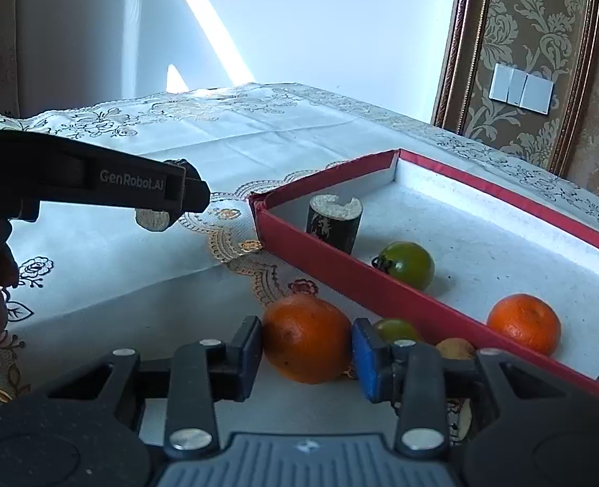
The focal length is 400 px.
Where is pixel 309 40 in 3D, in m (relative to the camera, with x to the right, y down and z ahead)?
(0.022, -0.480, 0.852)

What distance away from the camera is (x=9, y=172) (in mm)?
91

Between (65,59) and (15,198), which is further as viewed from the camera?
(65,59)

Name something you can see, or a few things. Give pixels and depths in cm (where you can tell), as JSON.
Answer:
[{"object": "red box", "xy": [361, 270], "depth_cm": 20.8}, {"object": "green tomato", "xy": [396, 329], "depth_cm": 16.9}, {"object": "orange", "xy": [305, 338], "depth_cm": 12.9}, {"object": "brownish fruit", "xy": [455, 348]}, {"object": "floral tablecloth", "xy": [117, 238], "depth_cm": 25.0}]

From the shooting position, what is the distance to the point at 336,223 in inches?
9.51

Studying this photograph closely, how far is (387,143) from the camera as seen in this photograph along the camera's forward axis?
1.627 ft

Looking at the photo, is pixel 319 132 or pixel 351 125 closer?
pixel 319 132

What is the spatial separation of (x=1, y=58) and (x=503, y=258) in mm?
1372

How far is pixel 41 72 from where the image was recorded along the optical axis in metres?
0.916

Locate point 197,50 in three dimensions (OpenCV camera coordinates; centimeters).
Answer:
(-25.7, -47.9, 88.6)

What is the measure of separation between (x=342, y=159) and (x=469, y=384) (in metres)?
0.366

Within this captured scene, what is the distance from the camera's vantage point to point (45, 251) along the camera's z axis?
225mm

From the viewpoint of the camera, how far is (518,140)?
0.863 metres

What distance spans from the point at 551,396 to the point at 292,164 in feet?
1.166

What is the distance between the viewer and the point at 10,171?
0.299 ft

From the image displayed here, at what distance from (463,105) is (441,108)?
0.186 feet

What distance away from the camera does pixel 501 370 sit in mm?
75

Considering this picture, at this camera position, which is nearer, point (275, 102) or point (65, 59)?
point (275, 102)
